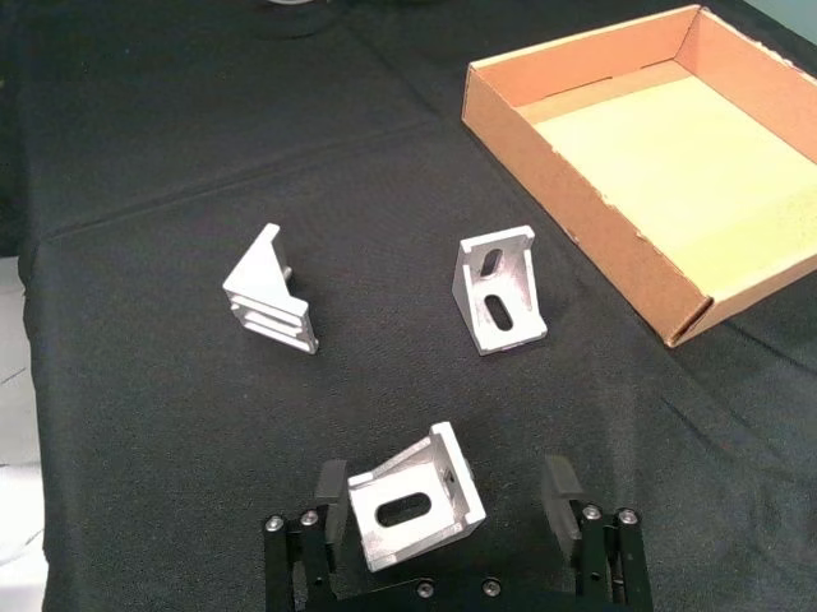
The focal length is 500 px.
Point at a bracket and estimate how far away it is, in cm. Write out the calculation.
Position in the image: (412, 518)
Edges: (394, 457), (431, 550)
Span in pixels = sqrt((431 - 394)^2 + (550 - 457)^2) = 100 px
Actual span ≈ 3.6 cm
Distance from the camera = focal length * actual span / span in pixels = 500 * 3.6 / 100 = 18.0 cm
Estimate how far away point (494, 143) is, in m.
0.32
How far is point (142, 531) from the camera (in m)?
0.20
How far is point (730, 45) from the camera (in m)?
0.35
